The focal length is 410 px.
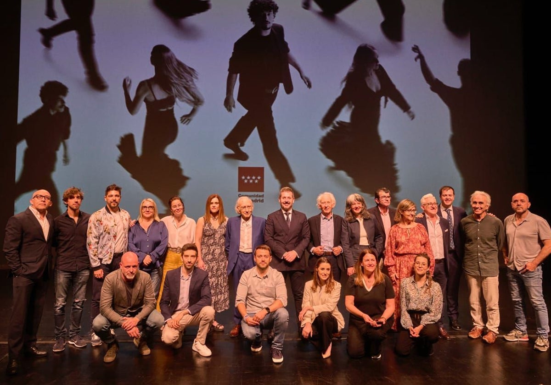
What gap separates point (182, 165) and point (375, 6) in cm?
400

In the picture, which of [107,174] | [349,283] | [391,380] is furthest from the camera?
[107,174]

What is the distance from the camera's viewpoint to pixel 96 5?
6.45 metres

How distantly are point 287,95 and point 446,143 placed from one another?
8.75ft

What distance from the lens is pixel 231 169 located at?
646 centimetres

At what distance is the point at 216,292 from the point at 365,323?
57.9 inches

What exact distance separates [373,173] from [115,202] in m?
4.16

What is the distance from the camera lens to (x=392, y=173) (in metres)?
6.56

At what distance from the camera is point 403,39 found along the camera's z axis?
661 cm

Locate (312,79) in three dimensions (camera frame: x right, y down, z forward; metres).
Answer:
(0.60, -1.80, 6.57)

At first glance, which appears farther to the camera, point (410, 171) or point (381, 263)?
point (410, 171)

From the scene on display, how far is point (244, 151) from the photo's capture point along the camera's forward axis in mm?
6488

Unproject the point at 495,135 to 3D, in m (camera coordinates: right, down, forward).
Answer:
(3.58, -0.93, 6.72)

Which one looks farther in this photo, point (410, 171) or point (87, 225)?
point (410, 171)

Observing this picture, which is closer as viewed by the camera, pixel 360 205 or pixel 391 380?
pixel 391 380

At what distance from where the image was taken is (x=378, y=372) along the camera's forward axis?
3.00 m

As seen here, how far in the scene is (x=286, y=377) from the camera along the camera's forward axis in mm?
2895

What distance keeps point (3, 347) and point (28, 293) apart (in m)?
0.76

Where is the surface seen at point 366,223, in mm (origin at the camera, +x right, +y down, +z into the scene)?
(870, 296, 3939)

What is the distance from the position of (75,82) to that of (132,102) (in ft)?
3.00

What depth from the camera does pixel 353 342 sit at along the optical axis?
3.27m

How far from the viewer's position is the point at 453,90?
6664 millimetres

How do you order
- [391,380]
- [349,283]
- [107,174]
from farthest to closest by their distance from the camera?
[107,174] → [349,283] → [391,380]
